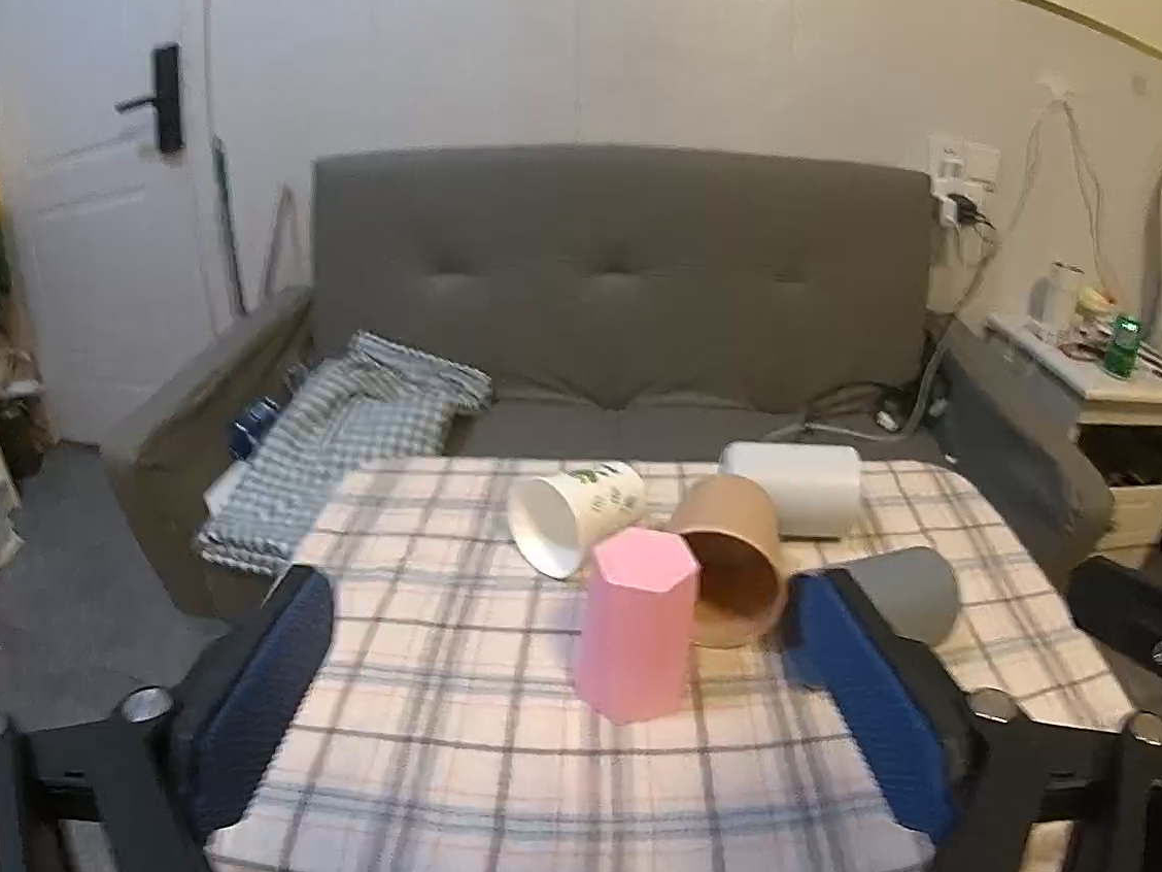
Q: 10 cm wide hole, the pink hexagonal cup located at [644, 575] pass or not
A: Yes.
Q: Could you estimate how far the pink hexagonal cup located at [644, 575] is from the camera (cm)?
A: ~29.3 cm.
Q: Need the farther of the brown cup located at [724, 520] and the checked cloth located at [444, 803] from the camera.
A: The brown cup.
